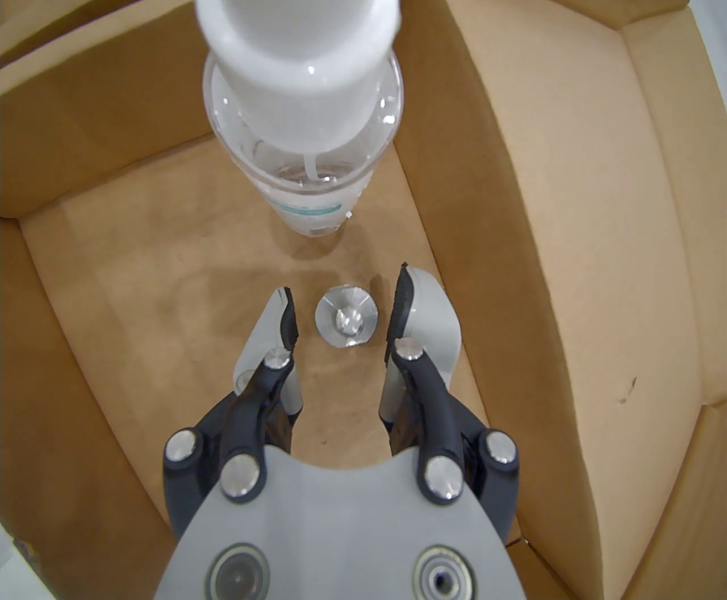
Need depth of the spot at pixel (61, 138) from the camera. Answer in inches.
around 4 inches
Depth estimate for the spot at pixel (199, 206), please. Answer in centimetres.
around 14 centimetres
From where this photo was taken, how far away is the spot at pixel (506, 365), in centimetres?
around 13 centimetres
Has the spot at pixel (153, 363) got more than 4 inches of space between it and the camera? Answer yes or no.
yes
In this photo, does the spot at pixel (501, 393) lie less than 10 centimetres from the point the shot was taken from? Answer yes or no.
no
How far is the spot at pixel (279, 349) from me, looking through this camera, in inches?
around 4 inches
